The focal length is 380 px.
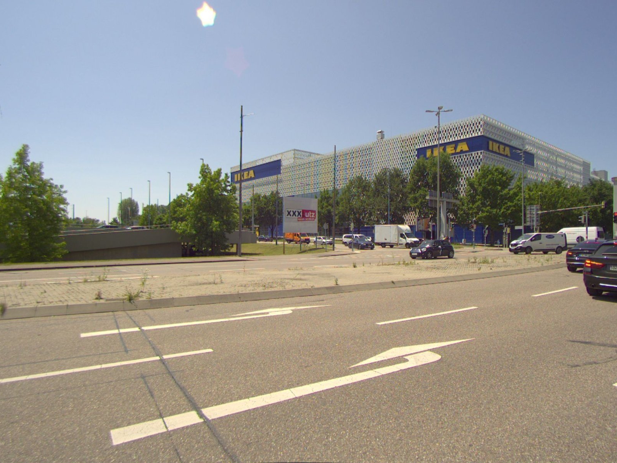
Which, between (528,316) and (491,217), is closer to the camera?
(528,316)

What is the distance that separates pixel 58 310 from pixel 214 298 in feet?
9.98

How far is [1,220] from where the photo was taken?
83.3 ft

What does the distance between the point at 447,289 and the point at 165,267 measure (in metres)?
15.0

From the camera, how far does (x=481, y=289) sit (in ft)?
34.6

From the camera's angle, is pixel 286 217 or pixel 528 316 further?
pixel 286 217

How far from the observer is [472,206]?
7308 cm

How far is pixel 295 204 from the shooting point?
1841 inches

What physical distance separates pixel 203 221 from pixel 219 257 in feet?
17.5

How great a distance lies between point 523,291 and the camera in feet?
33.5

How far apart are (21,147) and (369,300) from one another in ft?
91.0

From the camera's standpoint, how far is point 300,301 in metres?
9.00

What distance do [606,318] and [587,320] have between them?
0.48 metres

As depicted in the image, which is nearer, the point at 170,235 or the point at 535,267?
the point at 535,267

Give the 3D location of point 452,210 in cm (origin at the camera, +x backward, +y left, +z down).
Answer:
(-7746, -2929, -412)

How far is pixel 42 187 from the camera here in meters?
27.2

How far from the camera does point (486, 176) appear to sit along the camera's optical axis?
236 feet

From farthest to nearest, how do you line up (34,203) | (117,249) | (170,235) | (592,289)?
(170,235) > (117,249) > (34,203) > (592,289)

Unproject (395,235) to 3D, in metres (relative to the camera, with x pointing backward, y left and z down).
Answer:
(-52.91, -12.13, 0.54)

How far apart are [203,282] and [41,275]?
10560mm

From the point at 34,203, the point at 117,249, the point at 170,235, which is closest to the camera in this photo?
the point at 34,203

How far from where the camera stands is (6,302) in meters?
7.78

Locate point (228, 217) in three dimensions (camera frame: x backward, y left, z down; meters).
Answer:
(-35.31, 7.44, -1.24)
